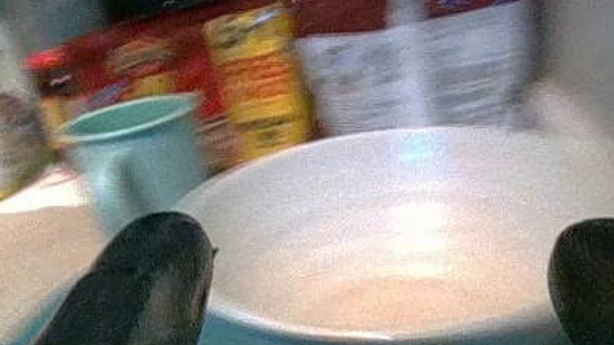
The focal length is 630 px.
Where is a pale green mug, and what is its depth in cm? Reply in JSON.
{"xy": [136, 150], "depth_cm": 34.1}
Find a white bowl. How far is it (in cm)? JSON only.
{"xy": [379, 271], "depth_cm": 26.1}
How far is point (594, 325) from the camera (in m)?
0.092
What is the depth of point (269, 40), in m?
0.437
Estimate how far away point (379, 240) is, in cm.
26.1
